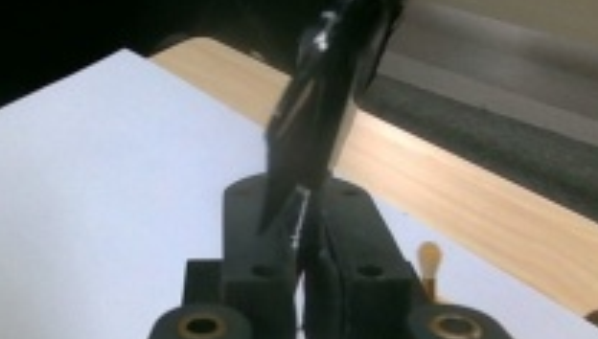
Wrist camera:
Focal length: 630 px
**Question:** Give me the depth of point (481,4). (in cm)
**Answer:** ~156.5 cm

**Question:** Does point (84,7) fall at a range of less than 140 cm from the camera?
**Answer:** Yes

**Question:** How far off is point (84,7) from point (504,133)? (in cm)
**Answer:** ~107.0 cm

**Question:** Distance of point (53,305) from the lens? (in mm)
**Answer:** ~409 mm

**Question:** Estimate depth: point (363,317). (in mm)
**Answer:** ~76 mm

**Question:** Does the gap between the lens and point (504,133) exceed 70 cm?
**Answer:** Yes

